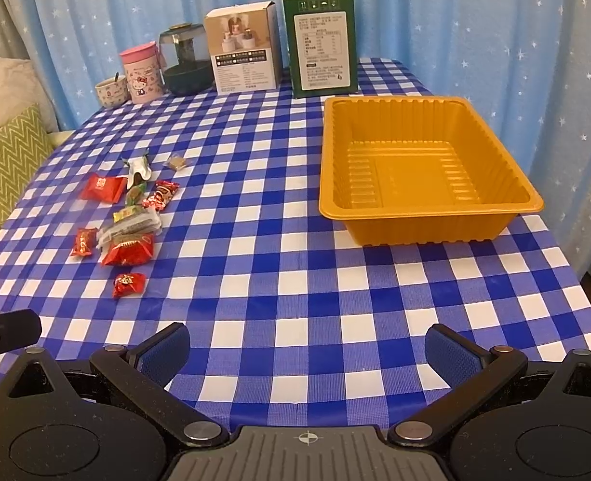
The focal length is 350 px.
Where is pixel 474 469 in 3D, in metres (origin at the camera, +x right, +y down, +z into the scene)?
(0.028, 0.036, 0.043)

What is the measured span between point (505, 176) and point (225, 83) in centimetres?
60.2

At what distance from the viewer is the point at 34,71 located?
1.133 m

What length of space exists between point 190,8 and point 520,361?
1.151 meters

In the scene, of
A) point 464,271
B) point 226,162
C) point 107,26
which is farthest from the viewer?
point 107,26

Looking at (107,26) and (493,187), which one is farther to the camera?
(107,26)

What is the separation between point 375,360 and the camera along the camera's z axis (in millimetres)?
267

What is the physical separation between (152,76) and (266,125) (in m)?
0.400

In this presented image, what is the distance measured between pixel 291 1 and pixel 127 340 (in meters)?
0.578

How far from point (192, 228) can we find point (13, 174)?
115.0 centimetres

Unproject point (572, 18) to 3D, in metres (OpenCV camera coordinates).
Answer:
(0.722, -0.587, 0.594)

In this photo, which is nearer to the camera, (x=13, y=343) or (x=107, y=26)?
(x=13, y=343)

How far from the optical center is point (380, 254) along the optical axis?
0.349 m

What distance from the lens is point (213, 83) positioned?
2.633 ft

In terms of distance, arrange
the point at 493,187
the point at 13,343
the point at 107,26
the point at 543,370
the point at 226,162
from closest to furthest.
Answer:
the point at 543,370, the point at 13,343, the point at 493,187, the point at 226,162, the point at 107,26

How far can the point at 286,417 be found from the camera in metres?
0.238

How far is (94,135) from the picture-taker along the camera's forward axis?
0.674 m

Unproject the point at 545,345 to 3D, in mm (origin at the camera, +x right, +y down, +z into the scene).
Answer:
(213, 90, 244)

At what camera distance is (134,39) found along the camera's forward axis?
3.284 ft

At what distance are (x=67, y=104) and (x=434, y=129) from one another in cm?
147.0

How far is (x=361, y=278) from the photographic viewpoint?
33.0 cm

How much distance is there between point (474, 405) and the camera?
0.202ft

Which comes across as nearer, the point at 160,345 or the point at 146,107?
the point at 160,345
